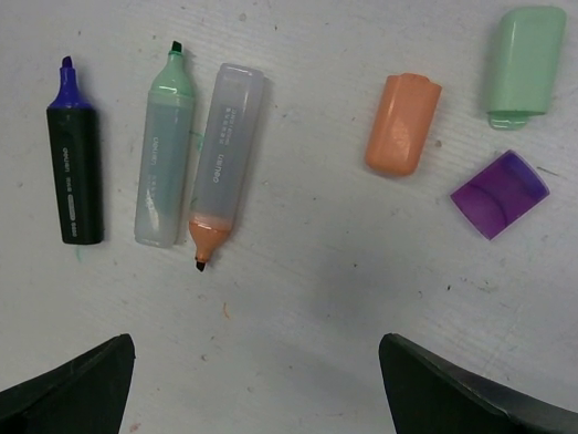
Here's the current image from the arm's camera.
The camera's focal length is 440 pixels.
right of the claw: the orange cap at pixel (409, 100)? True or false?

True

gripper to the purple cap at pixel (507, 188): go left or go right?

right

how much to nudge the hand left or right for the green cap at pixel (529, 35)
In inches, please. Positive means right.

4.2

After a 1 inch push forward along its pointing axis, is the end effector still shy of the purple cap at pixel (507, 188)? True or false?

True

